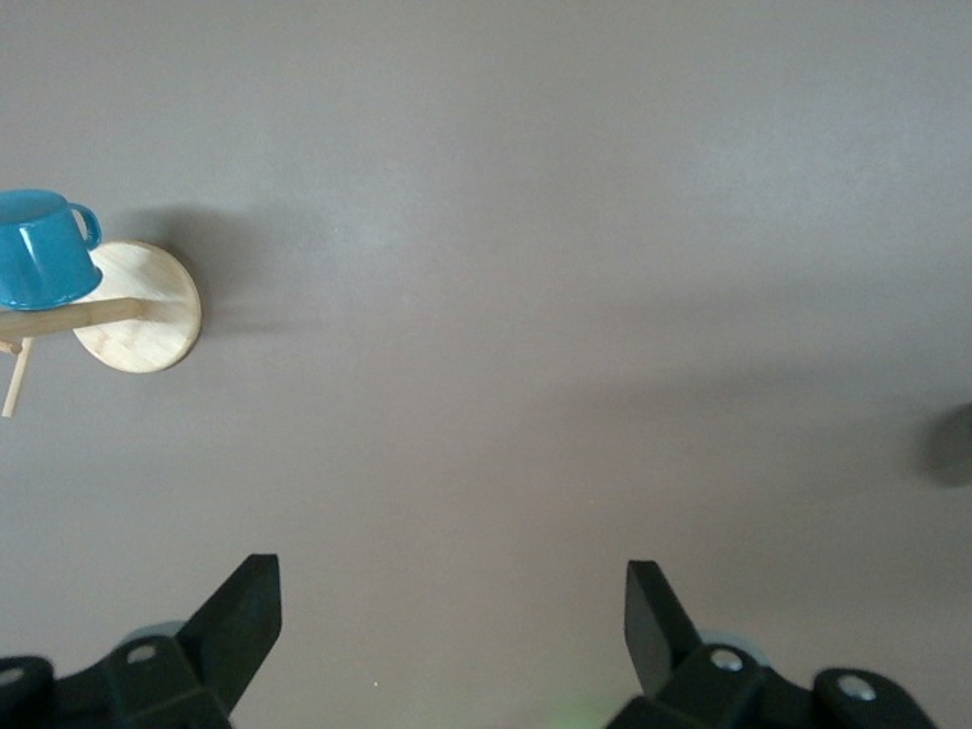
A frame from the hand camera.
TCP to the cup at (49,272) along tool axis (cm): 28.9
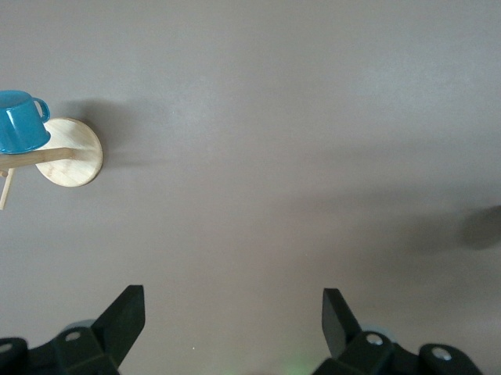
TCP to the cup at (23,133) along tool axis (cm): 28.1
